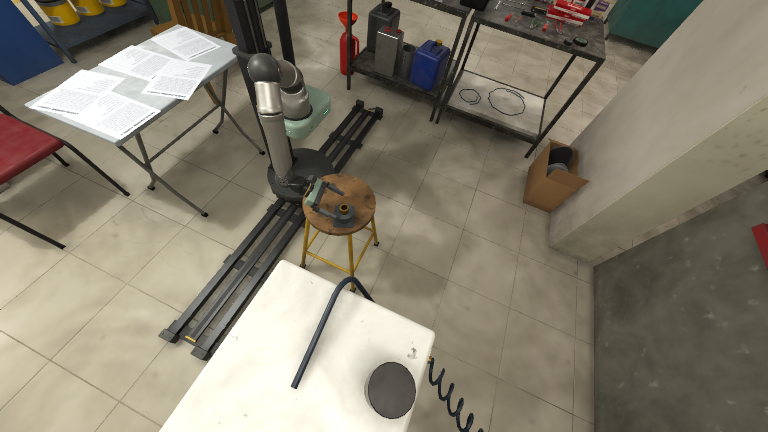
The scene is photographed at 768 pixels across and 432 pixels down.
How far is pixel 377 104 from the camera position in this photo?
2605 millimetres

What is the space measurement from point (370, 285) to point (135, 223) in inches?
59.07

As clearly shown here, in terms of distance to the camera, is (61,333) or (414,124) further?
(414,124)

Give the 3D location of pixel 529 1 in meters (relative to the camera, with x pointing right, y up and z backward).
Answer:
(1.093, 1.611, -2.075)

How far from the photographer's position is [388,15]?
7.695ft

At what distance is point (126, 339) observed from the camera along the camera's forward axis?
1384 mm

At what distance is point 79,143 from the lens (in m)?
1.968

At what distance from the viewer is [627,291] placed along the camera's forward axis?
1581mm

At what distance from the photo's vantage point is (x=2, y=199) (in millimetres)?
1685

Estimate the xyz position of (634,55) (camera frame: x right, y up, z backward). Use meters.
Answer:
(3.503, 2.244, -3.864)

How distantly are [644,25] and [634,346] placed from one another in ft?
15.011

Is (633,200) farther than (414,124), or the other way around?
(414,124)

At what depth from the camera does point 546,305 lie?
5.739 ft

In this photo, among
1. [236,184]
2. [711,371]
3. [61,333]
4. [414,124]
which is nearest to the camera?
[711,371]

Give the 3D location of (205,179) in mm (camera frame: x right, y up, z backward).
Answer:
(-1251, 256, -1937)

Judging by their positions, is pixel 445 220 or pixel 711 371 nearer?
pixel 711 371

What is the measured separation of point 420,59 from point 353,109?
2.258 feet

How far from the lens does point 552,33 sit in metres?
1.824

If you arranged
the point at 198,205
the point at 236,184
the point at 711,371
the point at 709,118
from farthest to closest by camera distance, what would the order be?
1. the point at 236,184
2. the point at 198,205
3. the point at 709,118
4. the point at 711,371

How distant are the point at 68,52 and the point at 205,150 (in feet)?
5.308

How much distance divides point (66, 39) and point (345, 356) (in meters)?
3.673

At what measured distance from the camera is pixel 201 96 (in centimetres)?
237.3

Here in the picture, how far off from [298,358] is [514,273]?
175.0cm
